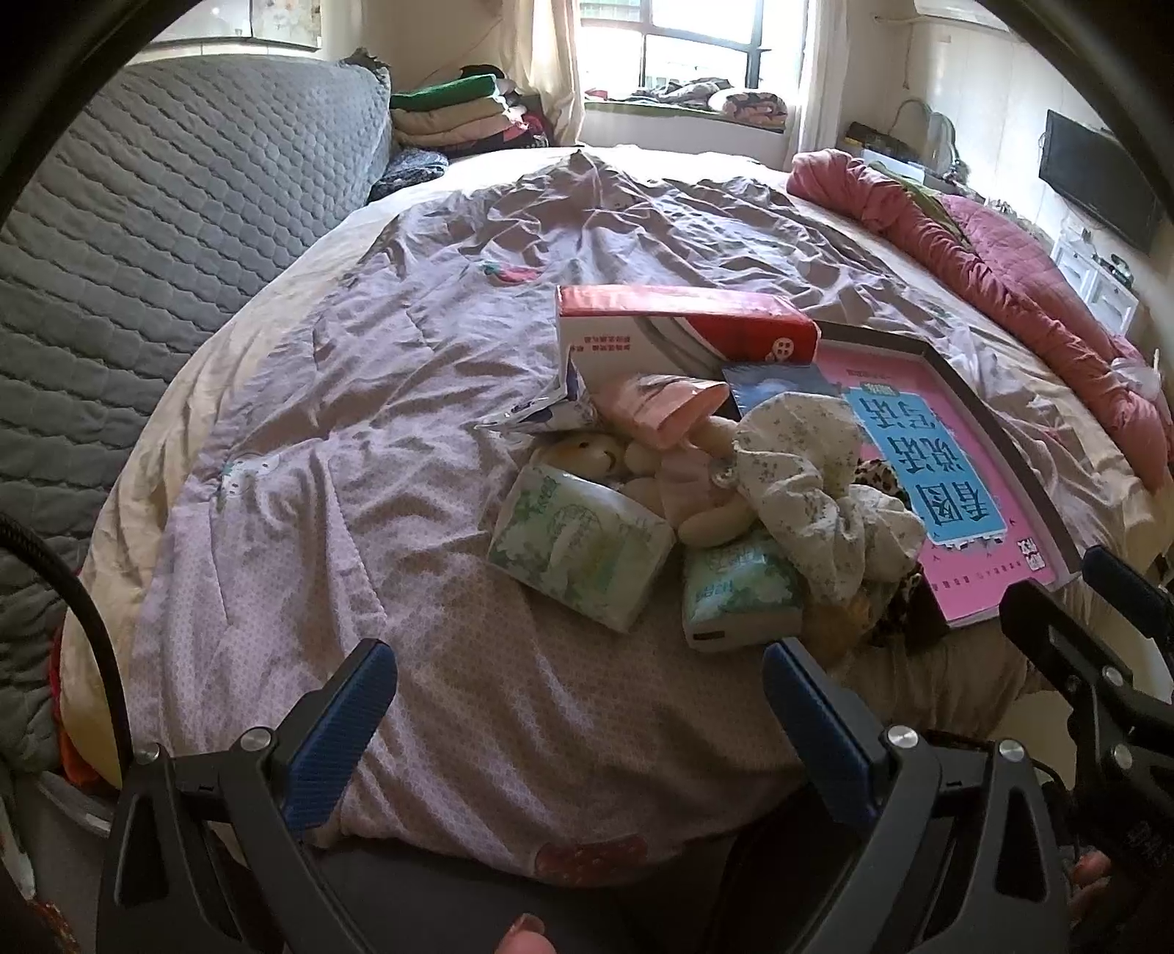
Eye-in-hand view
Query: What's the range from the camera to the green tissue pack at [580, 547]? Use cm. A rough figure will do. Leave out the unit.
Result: 20
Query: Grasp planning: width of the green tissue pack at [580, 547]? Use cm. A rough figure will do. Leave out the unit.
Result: 8
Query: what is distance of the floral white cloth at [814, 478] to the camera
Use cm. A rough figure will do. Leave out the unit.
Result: 17
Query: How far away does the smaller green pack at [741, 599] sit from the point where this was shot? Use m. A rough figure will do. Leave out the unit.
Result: 0.18
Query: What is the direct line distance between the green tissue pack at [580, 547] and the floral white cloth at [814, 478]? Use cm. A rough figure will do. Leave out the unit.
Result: 11
